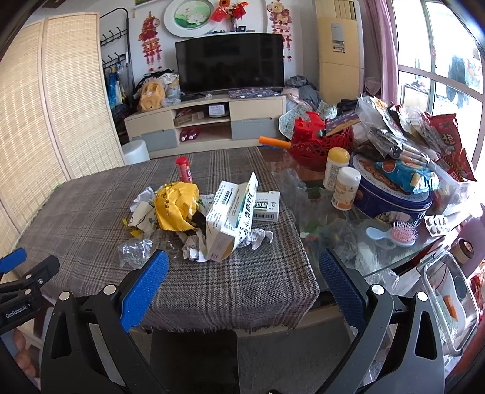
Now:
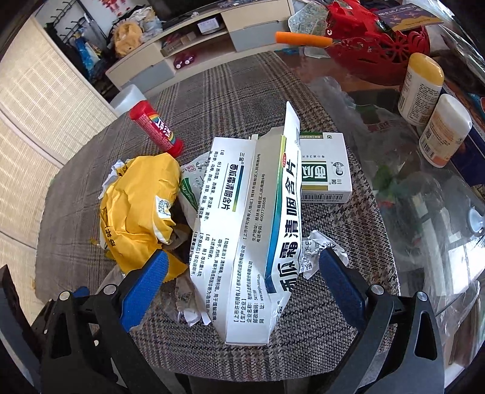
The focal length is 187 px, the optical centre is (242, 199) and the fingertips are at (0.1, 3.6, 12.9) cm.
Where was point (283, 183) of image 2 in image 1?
[245, 198]
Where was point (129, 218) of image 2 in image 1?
[179, 199]
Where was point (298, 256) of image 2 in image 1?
[249, 233]
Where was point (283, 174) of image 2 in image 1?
[246, 196]
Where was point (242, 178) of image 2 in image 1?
[231, 196]
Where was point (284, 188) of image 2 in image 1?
[246, 200]
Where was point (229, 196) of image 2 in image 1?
[224, 200]
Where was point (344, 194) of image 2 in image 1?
[274, 214]
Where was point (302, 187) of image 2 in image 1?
[254, 208]
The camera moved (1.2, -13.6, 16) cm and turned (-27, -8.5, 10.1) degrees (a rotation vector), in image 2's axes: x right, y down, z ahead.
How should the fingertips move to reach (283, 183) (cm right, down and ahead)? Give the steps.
In image 1: (245, 198)
Lens distortion: small
Corrected for the turn = (245, 198) rotated by (27, 8.5, -10.1) degrees = (267, 99)
Parallax in y = 99 - 183 = -84 px
Pixels from centre = 99 - 199 = -100 px
Depth = (focal length * move down - pixels from centre * move ahead) / parallax = (187 * (-13.6) - (-100) * 16) / (-84) = (-2543.2 - (-1600)) / (-84) = -943.2 / (-84) = 11.2 cm
Right of the camera = (x - centre x) * depth / focal length = (283 - 242) * 11.2 / 187 = 2.5 cm
Down from the camera = (y - centre y) * depth / focal length = (183 - 199) * 11.2 / 187 = -1.0 cm
Offset = (right, down, depth) - fingertips = (2.5, -1.0, 11.2) - (0.1, 3.6, 12.9) = (2.4, -4.6, -1.7) cm
Is that point where the fingertips would close? no
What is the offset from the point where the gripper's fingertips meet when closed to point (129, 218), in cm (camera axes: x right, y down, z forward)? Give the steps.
In image 1: (179, 199)
Lens distortion: large, but it mostly cancels out here
Corrected for the turn = (179, 199) rotated by (27, 8.5, -10.1) degrees = (197, 116)
Parallax in y = 116 - 218 = -102 px
Pixels from centre = 116 - 199 = -83 px
Depth = (focal length * move down - pixels from centre * move ahead) / parallax = (187 * (-13.6) - (-83) * 16) / (-102) = (-2543.2 - (-1328)) / (-102) = -1215.2 / (-102) = 11.9 cm
Right of the camera: about -8.2 cm
Down from the camera: about 1.4 cm
Offset = (right, down, depth) - fingertips = (-8.2, 1.4, 11.9) - (0.1, 3.6, 12.9) = (-8.3, -2.2, -1.0) cm
Is that point where the fingertips would close? no
